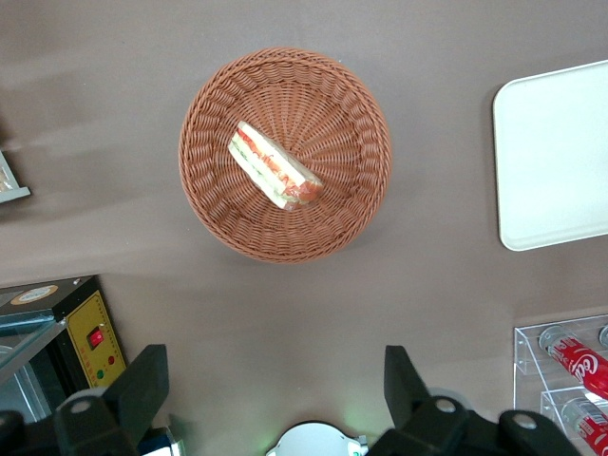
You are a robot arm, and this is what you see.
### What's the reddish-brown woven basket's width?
about 289 millimeters

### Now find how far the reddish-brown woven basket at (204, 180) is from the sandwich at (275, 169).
about 134 millimeters

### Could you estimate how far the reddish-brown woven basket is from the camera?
about 537 millimeters

